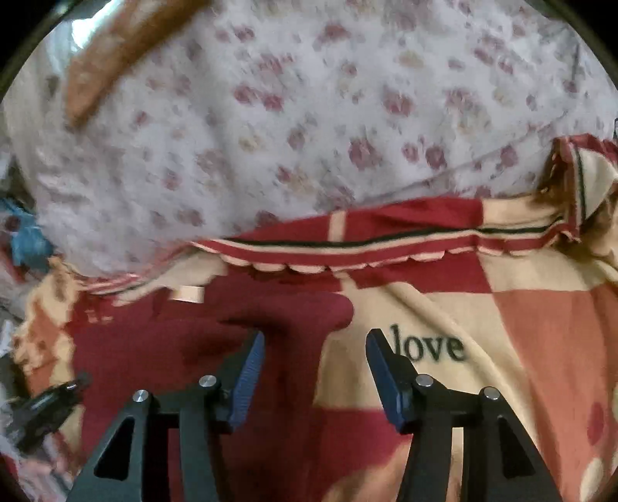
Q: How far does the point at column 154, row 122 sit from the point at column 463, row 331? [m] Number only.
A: 0.380
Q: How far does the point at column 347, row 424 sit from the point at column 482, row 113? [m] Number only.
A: 0.280
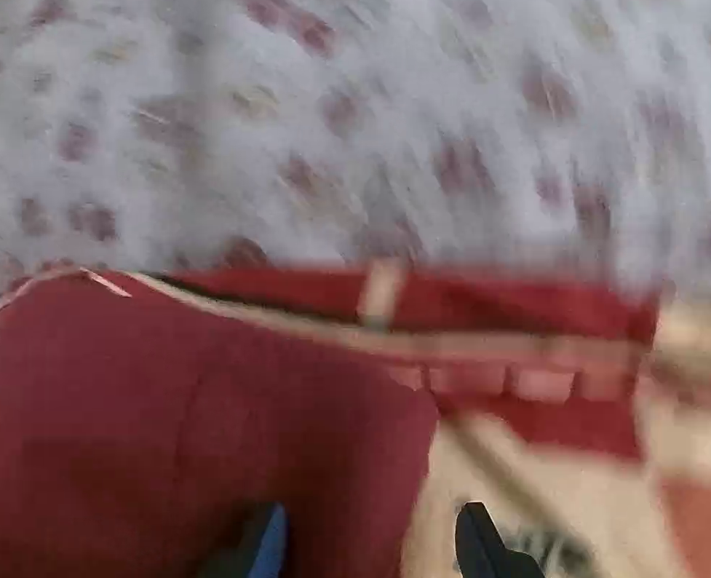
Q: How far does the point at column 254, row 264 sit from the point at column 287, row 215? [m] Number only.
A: 0.031
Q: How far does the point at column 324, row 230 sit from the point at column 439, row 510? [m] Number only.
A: 0.138
